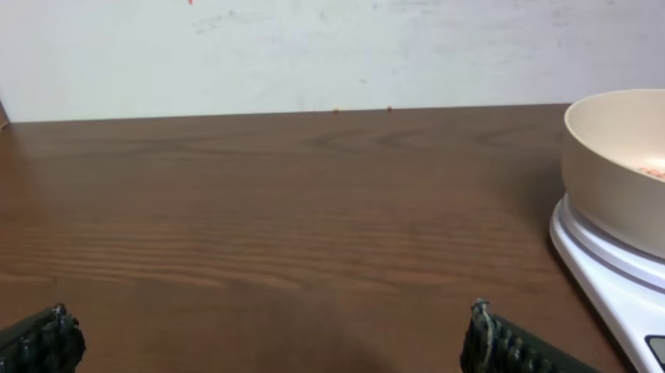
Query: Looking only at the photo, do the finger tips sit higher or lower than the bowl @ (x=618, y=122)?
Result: lower
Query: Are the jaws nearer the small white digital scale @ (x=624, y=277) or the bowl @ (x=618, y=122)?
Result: the small white digital scale
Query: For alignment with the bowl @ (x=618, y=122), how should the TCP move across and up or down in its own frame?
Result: 0.280 m to the right, 0.022 m down
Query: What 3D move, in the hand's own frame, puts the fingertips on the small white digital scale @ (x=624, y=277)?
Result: 0.229 m to the right, 0.095 m down, 0.141 m forward
